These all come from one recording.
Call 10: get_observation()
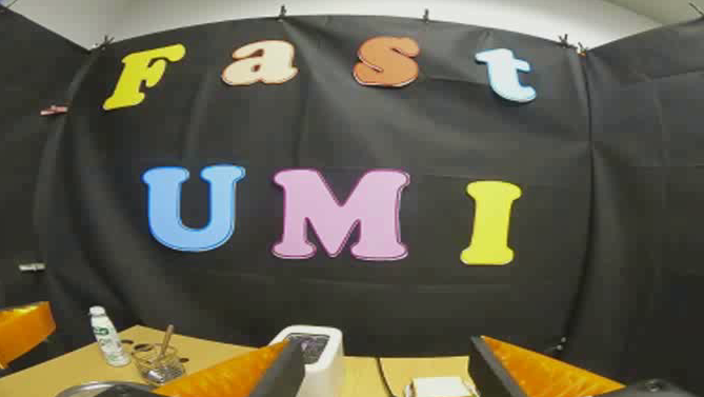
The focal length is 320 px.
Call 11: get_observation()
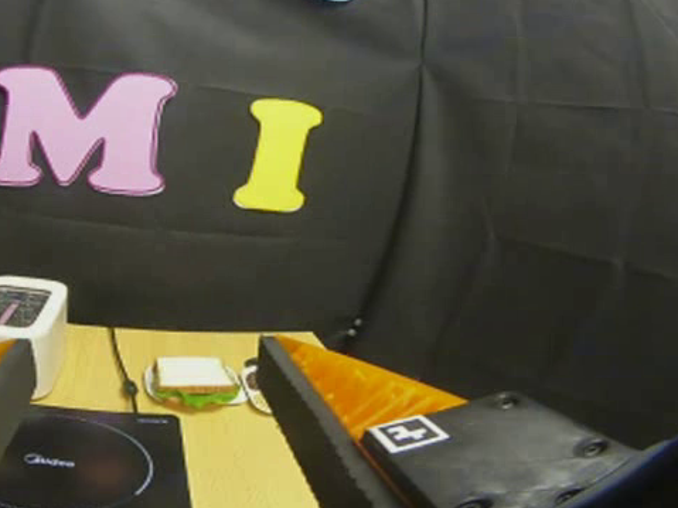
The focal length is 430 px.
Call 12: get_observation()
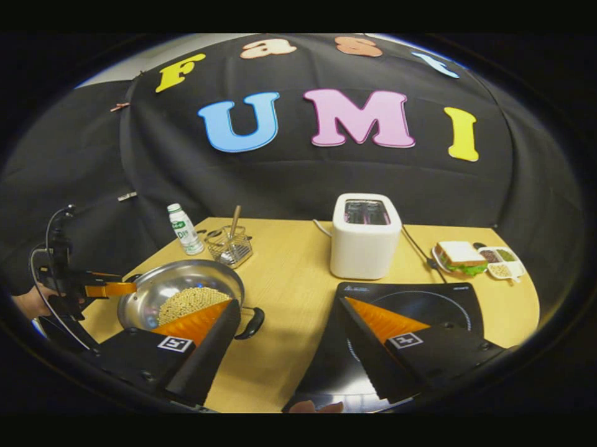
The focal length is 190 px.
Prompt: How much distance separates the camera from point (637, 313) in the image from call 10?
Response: 568 mm

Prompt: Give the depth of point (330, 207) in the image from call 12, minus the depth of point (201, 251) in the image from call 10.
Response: -140 mm

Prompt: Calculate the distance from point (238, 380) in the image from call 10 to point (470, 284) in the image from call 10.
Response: 840 mm

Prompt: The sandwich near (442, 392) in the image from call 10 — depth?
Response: 462 mm

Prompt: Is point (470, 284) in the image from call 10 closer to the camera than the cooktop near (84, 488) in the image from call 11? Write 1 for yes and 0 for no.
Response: 0

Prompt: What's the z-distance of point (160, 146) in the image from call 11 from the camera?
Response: 771 mm

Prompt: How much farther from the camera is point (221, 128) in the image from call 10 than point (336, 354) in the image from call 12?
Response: 742 mm

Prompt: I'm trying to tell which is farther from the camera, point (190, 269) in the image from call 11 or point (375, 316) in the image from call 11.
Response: Point (375, 316) in the image from call 11

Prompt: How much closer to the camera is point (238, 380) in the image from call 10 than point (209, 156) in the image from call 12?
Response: 632 mm

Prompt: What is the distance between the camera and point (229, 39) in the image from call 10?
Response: 934 mm

